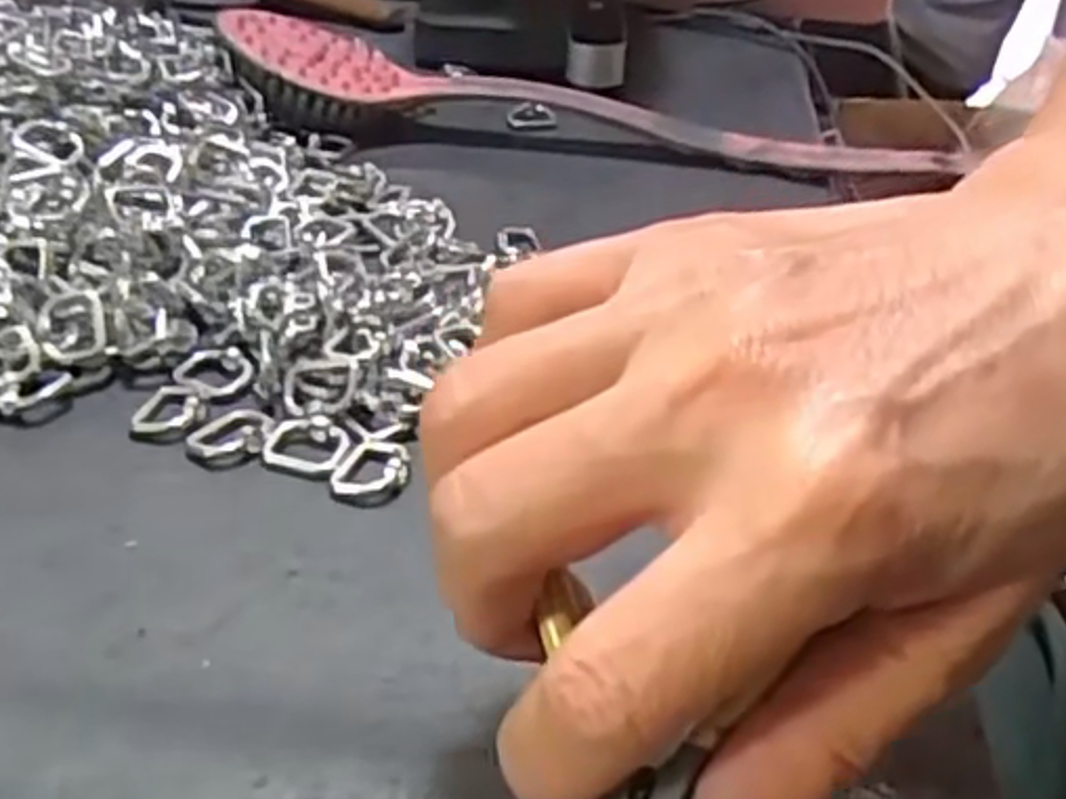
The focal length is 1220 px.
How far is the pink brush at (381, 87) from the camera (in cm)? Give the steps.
Edges: (212, 19), (966, 173)
Actual size parallel to the image plane ≈ 32.8 cm
Apparent size = √((966 - 212)² + (173 - 19)²) = 770 px
Depth = focal length · actual size / apparent size = 1220 · 32.8 / 770 = 52.0 cm
